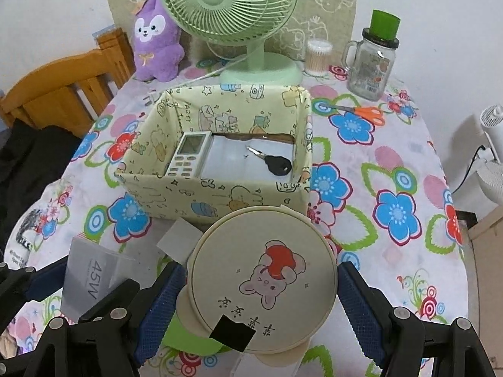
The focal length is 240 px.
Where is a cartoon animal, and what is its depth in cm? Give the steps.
Position in the image: (280, 267)
Opposite edges: (259, 294), (290, 250)
Apparent size = √((290 - 259)² + (294 - 250)²) = 54 px
Actual size ≈ 2.6 cm
Distance from the camera = focal length × actual size / apparent size = 240 × 2.6 / 54 = 11.6 cm
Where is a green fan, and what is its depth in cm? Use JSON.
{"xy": [218, 3], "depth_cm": 23.2}
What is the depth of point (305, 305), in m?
0.106
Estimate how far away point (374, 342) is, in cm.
6.6
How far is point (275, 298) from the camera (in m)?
0.106
